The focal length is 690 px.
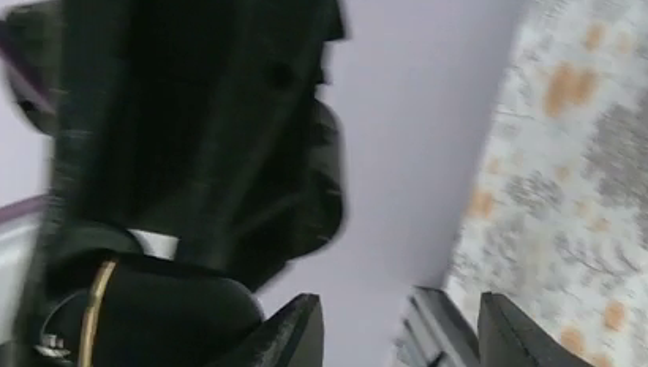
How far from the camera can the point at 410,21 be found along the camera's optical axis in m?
0.736

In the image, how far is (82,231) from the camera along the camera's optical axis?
15.8 centimetres

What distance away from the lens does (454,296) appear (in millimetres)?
681

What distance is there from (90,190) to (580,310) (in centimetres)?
37.2

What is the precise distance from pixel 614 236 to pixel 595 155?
7.1 cm

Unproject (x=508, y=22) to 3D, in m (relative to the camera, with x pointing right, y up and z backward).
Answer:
(0.204, 0.177, -0.746)

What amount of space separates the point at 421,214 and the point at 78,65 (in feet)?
2.100

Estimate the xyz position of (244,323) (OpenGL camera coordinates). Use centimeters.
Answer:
(-1.4, -2.6, -12.7)

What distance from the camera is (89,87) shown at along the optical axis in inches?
6.90

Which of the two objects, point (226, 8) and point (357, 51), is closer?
point (226, 8)

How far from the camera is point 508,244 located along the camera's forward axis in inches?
22.95

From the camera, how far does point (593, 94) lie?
19.33 inches

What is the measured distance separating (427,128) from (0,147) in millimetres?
439

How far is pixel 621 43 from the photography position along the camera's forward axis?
470 mm

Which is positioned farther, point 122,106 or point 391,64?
point 391,64

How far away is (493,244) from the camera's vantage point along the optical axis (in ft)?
1.997

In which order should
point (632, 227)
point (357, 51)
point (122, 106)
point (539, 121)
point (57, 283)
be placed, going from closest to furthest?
1. point (57, 283)
2. point (122, 106)
3. point (632, 227)
4. point (539, 121)
5. point (357, 51)

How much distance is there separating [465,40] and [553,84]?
20.3 centimetres

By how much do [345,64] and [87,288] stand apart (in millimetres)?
614

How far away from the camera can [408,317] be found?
31.63 inches

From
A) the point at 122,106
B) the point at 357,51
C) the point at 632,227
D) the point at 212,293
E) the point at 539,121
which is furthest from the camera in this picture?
the point at 357,51

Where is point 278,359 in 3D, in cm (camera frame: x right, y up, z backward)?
(-0.7, -2.7, -10.6)
